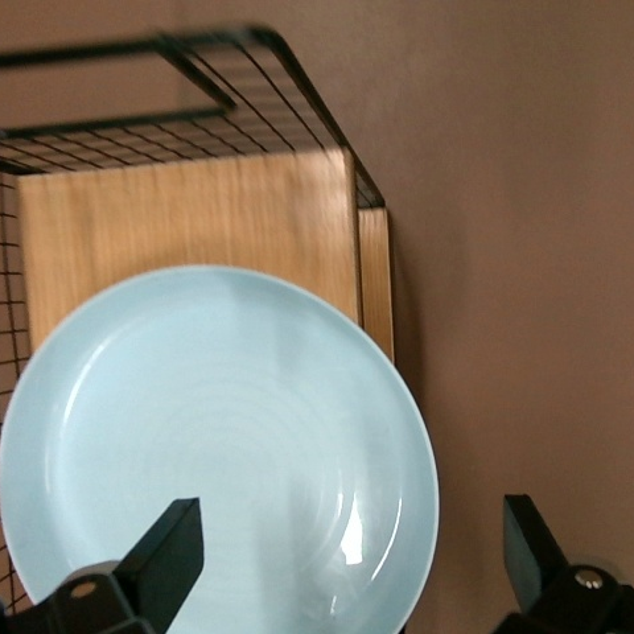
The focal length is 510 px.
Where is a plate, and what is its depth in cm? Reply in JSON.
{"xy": [214, 383], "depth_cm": 21.5}
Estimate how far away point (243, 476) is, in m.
0.218
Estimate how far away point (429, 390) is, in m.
0.372
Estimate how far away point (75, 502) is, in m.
0.222
